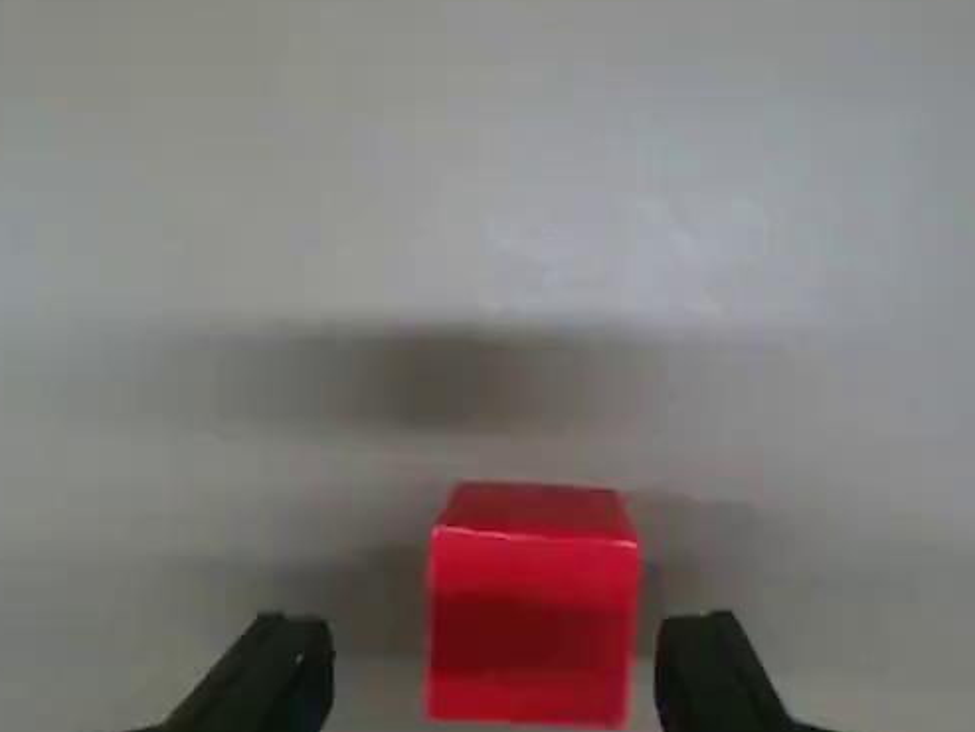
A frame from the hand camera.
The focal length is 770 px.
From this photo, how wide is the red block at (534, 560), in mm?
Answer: 48 millimetres
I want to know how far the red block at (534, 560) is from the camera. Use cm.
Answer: 17.3 centimetres
